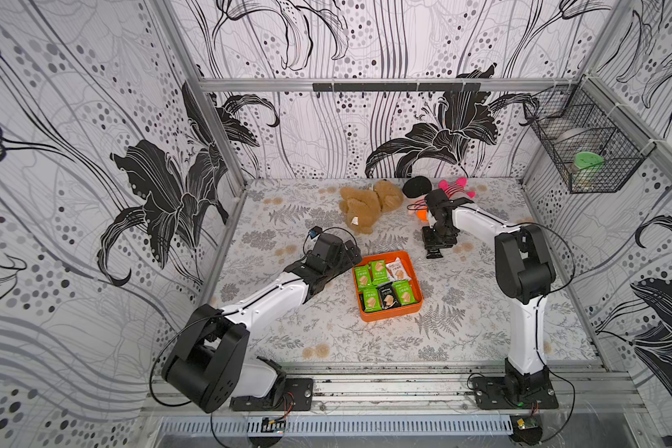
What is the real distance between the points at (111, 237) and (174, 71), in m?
0.495
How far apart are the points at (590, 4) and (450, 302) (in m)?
0.904
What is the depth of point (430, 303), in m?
0.908
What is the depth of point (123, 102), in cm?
66.9
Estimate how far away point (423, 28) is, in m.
0.838
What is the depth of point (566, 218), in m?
1.035
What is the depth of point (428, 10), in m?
0.802
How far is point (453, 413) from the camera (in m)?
0.733
